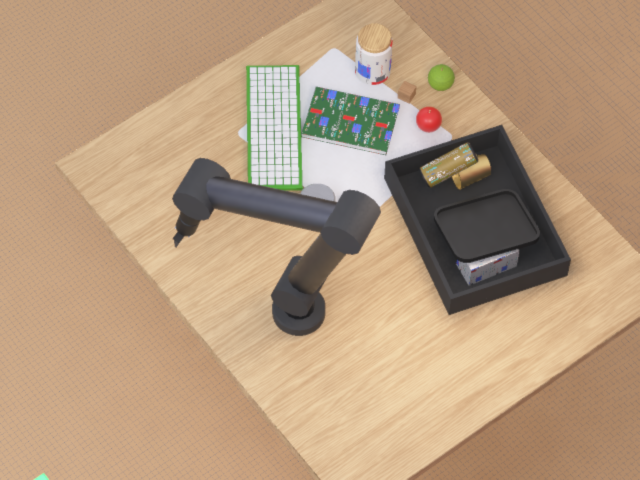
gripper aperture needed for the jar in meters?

0.08

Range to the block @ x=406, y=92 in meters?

5.54

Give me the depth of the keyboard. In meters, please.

5.51

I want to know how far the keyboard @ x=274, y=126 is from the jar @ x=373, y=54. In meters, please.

0.29

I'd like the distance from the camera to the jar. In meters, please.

5.48

